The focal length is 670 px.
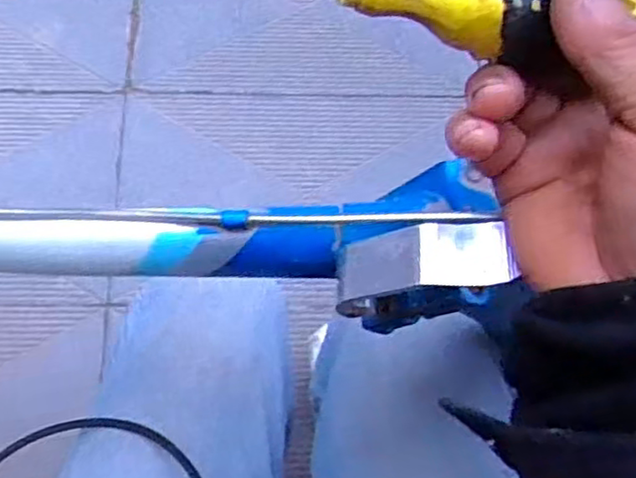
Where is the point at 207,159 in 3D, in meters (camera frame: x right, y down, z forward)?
(-0.150, -0.107, 0.887)

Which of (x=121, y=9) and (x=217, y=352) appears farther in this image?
(x=121, y=9)

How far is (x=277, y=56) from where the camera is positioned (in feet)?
3.021

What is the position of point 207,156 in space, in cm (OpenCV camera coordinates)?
(-15.0, -11.2, 88.7)

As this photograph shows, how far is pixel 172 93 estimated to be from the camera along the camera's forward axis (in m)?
0.908

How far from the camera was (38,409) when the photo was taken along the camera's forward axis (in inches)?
31.41

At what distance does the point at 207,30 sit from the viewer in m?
0.924

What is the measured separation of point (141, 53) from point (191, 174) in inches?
7.67

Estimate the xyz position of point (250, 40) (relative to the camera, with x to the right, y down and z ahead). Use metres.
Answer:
(-0.096, -0.281, 0.926)

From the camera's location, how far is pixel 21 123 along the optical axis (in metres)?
0.873

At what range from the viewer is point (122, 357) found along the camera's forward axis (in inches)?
19.92

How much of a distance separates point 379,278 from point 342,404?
23.2 cm

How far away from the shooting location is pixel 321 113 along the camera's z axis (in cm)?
89.7

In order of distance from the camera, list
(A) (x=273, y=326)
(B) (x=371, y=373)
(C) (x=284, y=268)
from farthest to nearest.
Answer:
1. (A) (x=273, y=326)
2. (B) (x=371, y=373)
3. (C) (x=284, y=268)

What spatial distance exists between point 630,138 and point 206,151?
2.431 ft

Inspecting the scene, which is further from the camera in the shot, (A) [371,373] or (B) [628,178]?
(A) [371,373]

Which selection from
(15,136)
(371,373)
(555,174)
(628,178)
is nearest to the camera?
(628,178)

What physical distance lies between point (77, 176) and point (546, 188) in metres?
0.740

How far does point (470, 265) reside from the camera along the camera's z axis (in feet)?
0.849

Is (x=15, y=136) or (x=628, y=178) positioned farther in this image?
(x=15, y=136)

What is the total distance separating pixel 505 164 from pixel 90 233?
8.33 inches

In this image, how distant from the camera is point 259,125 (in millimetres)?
901

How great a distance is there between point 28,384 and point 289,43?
22.12 inches
